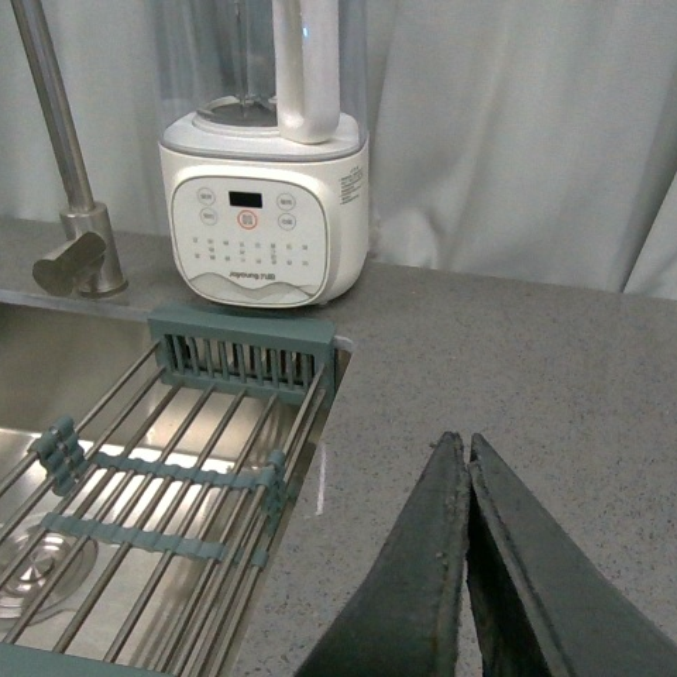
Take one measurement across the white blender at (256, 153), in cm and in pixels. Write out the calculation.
Physical size ~ 18.8 cm
Edge pixels: (161, 153), (367, 153)
Size in the image = 367 - 161 = 206 px
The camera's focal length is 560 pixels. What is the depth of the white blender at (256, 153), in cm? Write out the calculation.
Depth = focal length * physical size / size in the image = 560 * 18.8 / 206 = 51.1 cm
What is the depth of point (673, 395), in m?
0.526
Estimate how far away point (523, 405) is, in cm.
49.7
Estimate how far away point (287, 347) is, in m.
0.567
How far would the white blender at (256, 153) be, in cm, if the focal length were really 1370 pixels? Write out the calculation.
Depth = focal length * physical size / size in the image = 1370 * 18.8 / 206 = 125.0 cm
